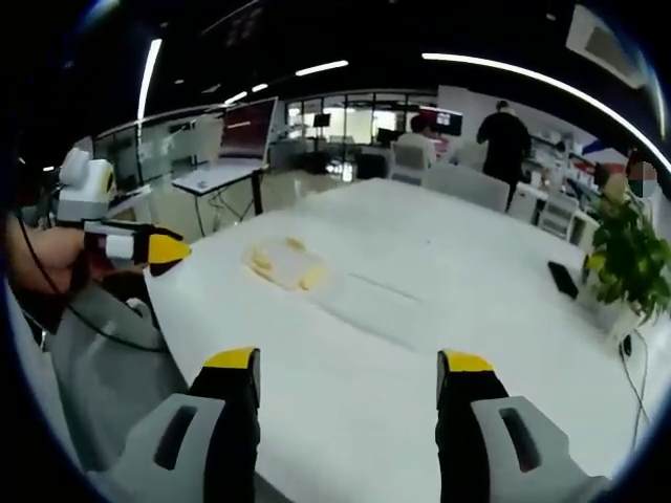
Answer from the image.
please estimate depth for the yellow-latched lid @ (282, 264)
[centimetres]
approximately 44.6 cm
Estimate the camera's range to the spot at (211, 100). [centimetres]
approximately 383.2 cm
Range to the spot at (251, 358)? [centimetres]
approximately 9.1 cm
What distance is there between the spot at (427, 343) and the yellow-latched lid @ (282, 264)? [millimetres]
approximately 312 mm
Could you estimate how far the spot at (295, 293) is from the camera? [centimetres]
approximately 37.4 cm
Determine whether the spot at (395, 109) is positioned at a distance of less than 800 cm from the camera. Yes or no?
yes
